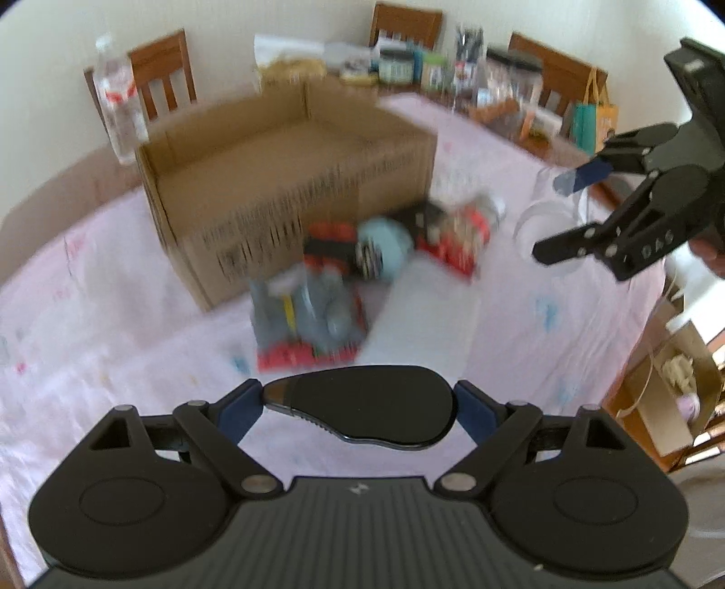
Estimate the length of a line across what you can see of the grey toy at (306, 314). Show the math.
Real span ~ 6.5 cm
Edge pixels: (252, 324), (356, 306)
Apparent span = sqrt((356 - 252)**2 + (324 - 306)**2) = 106 px
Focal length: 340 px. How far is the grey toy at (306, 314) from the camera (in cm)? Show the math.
Depth = focal length * real span / apparent span = 340 * 6.5 / 106 = 20.8 cm
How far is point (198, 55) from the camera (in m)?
0.898
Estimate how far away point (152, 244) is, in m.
0.292
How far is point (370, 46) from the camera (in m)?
1.249
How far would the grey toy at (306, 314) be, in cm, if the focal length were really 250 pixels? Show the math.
Depth = focal length * real span / apparent span = 250 * 6.5 / 106 = 15.3 cm
